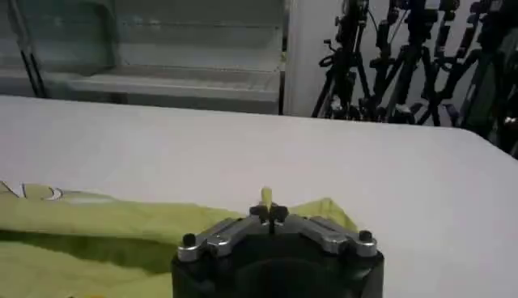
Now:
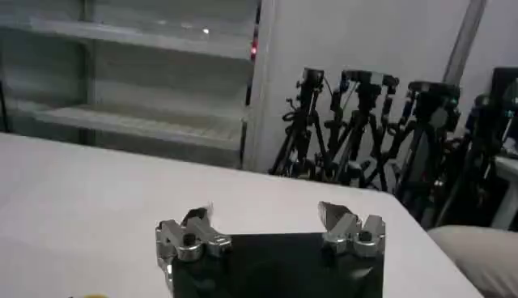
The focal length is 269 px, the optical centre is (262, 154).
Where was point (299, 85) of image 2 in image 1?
[338, 22]
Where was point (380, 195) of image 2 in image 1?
[454, 132]
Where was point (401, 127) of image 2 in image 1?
[459, 60]
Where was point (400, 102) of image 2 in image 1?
[458, 30]
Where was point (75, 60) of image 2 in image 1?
[98, 23]
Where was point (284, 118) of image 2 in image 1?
[321, 64]
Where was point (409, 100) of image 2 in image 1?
[470, 26]
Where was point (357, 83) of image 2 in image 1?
[407, 12]
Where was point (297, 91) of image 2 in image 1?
[336, 31]
